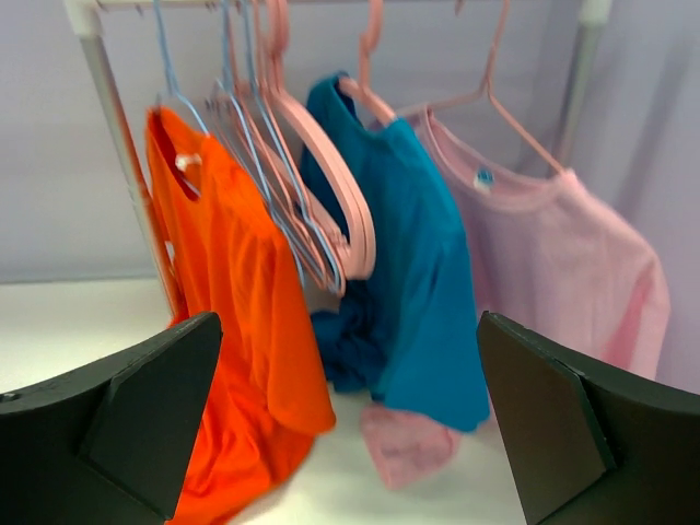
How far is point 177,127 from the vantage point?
0.471 metres

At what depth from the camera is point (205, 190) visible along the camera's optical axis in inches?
16.33

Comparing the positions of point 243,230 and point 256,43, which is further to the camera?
point 256,43

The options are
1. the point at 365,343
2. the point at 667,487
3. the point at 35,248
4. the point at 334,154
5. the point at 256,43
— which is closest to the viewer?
the point at 667,487

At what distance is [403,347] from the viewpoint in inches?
15.24

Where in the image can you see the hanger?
[167,60]

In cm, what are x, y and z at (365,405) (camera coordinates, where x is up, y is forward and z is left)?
(-19.5, 58.0, -2.6)

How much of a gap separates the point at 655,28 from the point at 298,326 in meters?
0.435

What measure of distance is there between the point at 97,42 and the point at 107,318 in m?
0.473

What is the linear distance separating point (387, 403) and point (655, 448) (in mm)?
346

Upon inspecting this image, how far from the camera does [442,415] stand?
395 millimetres

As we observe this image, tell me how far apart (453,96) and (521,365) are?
2.086ft

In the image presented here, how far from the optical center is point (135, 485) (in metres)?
0.093

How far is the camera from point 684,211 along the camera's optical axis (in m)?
0.381

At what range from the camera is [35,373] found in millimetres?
639

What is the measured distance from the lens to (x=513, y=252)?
0.447m

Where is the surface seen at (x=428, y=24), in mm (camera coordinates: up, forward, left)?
(332, 601, -115)

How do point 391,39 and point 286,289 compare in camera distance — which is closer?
point 286,289
